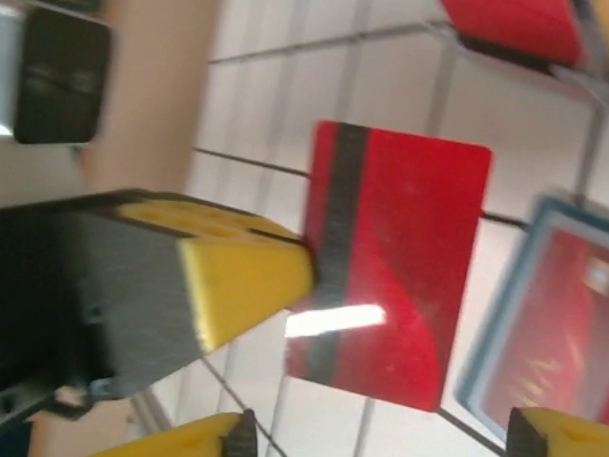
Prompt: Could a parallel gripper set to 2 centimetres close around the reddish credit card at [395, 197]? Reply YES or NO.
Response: NO

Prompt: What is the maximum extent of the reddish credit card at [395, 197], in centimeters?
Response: The maximum extent of the reddish credit card at [395, 197] is roughly 8.2 centimetres.

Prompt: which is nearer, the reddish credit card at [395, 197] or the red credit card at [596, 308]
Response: From the camera's viewpoint, the closer of the reddish credit card at [395, 197] and the red credit card at [596, 308] is the reddish credit card.

